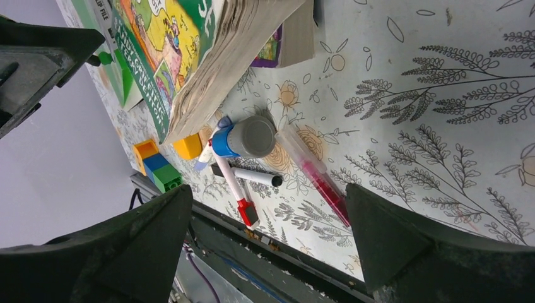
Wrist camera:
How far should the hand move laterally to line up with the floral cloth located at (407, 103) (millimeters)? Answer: Estimate: 69 millimeters to the right.
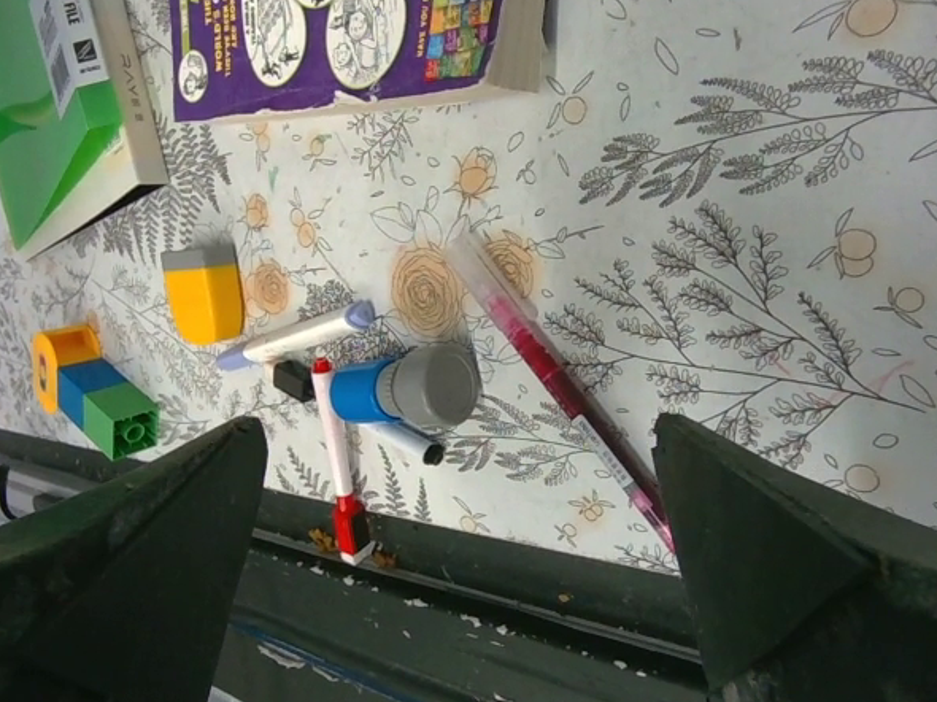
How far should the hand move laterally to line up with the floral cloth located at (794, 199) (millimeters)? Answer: Estimate: 98 millimeters to the right.
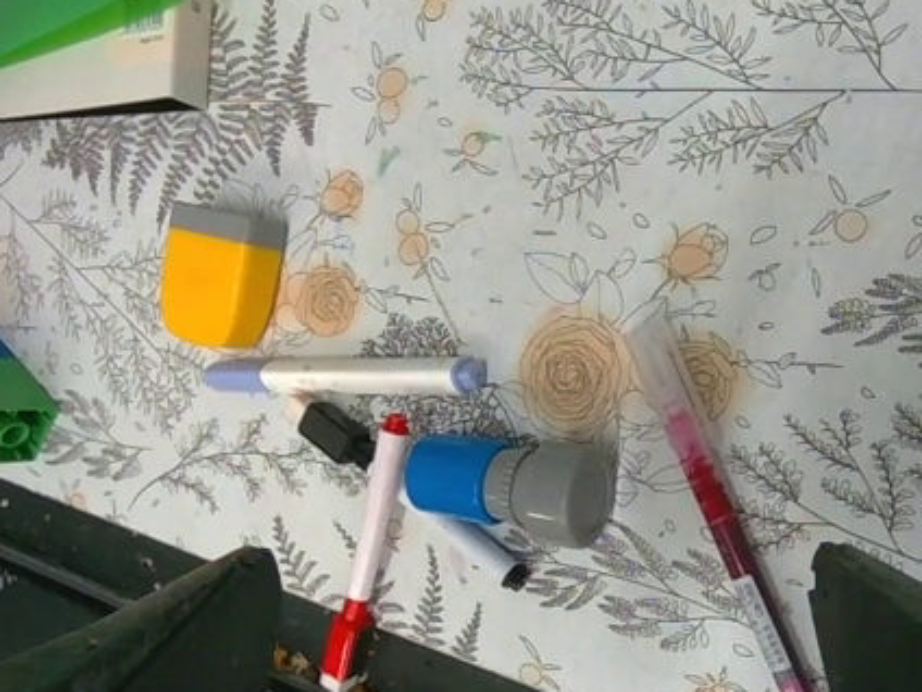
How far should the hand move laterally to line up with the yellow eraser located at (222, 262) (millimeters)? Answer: Estimate: 121 millimeters to the left.
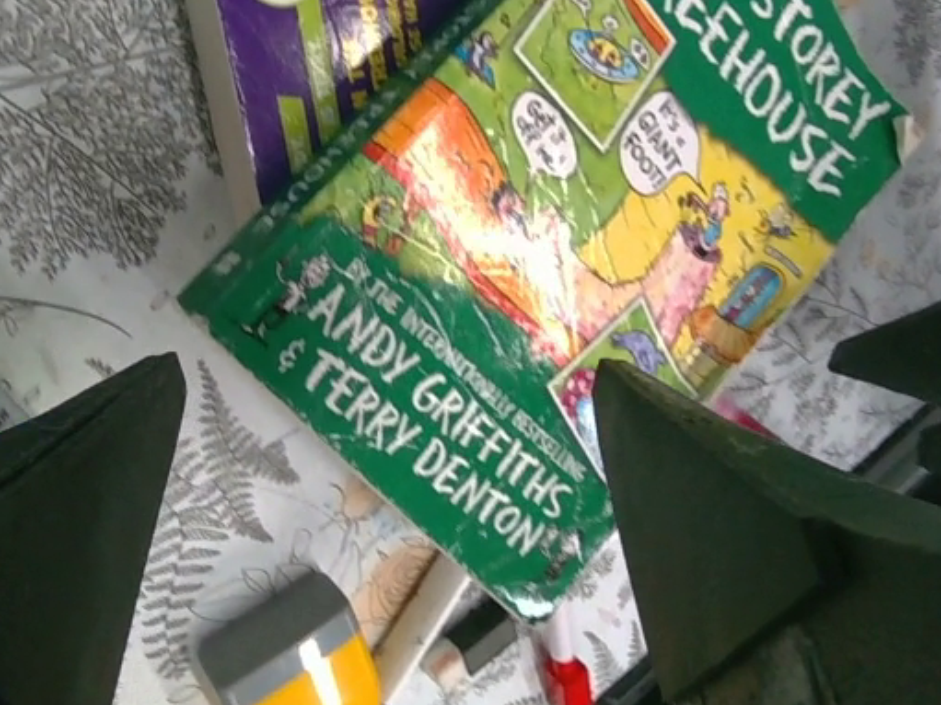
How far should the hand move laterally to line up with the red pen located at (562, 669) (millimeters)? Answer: Estimate: 65 millimeters to the right.
